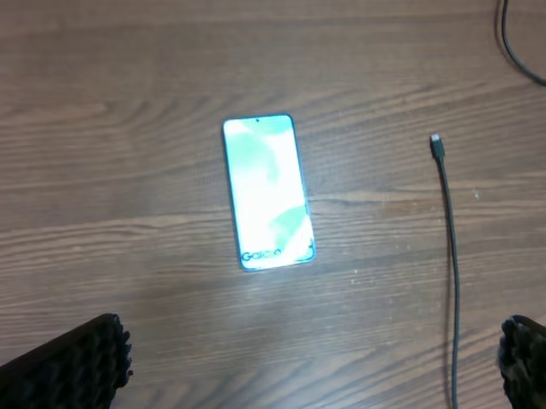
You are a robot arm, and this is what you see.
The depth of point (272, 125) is 39.2cm.
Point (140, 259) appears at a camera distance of 36.6cm.
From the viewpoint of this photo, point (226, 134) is 38.7cm away.
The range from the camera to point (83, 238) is 36.6cm.
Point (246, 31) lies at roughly 42.0cm from the camera.
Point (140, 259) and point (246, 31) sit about 27.2cm from each other.
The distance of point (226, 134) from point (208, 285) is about 15.3cm.
